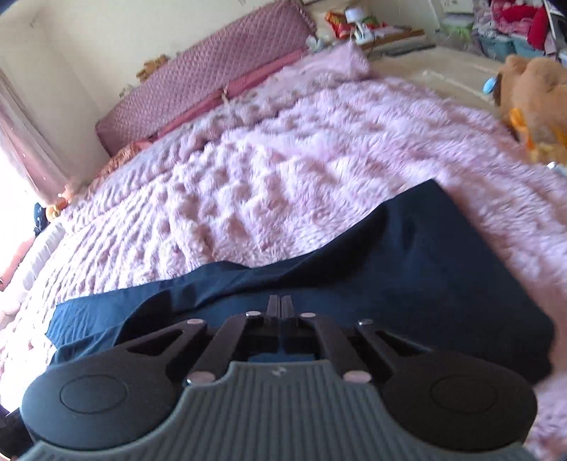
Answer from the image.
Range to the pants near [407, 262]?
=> Roughly 18.2cm.
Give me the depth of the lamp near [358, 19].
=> Approximately 99.3cm.
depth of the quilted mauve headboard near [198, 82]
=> About 169.4cm.
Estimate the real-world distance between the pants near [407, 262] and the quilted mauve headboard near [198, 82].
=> About 205.8cm.
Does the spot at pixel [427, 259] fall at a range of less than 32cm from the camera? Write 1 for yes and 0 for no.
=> 1
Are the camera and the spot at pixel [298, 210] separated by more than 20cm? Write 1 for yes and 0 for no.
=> 1
